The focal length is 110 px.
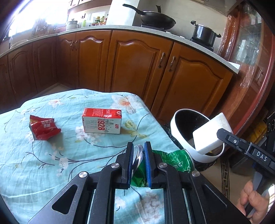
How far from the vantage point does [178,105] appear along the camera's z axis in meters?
0.796

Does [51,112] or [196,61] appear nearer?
[51,112]

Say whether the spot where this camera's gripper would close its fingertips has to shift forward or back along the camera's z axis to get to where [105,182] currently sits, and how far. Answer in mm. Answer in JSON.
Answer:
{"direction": "back", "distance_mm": 71}

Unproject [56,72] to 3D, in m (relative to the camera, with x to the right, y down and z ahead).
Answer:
(-1.151, -0.634, 1.061)

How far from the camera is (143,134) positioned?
0.283 metres

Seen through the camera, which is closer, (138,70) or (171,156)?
(171,156)

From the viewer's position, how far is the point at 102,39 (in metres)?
0.689

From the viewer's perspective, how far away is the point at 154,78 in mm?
751

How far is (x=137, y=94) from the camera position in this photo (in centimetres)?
87.8

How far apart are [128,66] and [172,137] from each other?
677 millimetres

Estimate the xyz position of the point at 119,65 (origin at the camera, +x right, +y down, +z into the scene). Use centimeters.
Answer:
(-15.9, -42.2, 78.4)

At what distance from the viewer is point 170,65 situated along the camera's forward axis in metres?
0.642

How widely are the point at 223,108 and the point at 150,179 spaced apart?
2.766 feet

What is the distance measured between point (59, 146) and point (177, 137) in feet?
1.005

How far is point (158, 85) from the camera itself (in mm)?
767

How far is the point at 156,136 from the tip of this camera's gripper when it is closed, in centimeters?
16.1

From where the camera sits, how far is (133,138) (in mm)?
268

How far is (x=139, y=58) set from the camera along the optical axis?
2.301 feet

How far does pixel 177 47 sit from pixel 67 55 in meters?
1.144

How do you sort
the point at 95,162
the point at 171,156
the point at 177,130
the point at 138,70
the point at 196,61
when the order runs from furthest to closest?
1. the point at 138,70
2. the point at 196,61
3. the point at 177,130
4. the point at 95,162
5. the point at 171,156

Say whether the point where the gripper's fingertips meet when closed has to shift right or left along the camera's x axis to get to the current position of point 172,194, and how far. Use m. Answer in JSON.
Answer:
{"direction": "right", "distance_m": 0.020}

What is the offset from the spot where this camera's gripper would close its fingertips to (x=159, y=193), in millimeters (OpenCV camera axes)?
(41, 116, 43)

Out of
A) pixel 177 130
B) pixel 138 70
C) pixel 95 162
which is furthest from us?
pixel 138 70

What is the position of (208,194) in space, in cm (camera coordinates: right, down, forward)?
(4.7, 5.1, 4.8)

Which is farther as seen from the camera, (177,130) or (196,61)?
(196,61)

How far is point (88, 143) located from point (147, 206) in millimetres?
186

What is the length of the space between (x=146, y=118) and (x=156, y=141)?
89 millimetres
